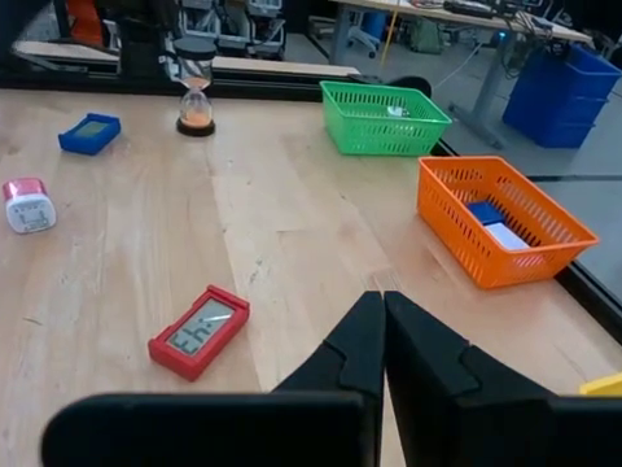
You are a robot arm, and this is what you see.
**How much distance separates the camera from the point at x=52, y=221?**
roughly 35.3 cm

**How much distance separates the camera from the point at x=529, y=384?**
roughly 5.9 cm

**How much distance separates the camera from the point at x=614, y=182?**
roughly 244.3 cm

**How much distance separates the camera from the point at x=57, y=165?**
roughly 42.9 cm

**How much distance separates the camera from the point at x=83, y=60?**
roughly 59.5 cm

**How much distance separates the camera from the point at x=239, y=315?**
roughly 29.5 cm

